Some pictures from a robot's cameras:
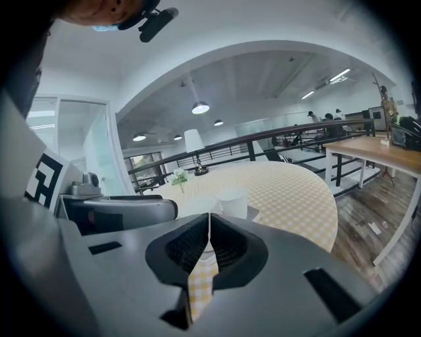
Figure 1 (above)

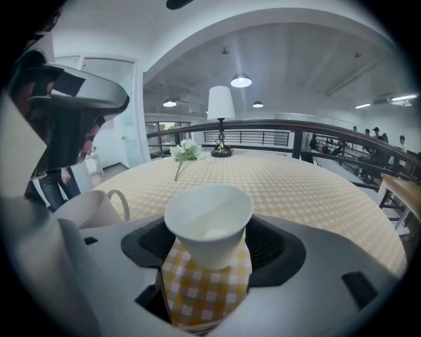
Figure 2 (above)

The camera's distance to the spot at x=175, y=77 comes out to ten feet.
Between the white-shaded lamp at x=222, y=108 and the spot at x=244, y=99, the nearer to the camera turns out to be the white-shaded lamp at x=222, y=108.
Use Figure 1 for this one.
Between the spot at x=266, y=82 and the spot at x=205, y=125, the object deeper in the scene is the spot at x=205, y=125.
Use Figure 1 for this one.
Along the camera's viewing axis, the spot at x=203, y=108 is eight feet out.
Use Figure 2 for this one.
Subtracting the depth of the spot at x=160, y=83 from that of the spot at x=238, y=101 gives four feet.
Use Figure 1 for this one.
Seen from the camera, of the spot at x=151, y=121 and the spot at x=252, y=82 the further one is the spot at x=151, y=121.
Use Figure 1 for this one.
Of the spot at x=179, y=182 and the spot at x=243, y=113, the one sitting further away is the spot at x=243, y=113.
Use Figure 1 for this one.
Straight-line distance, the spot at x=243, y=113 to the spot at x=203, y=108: eleven feet.
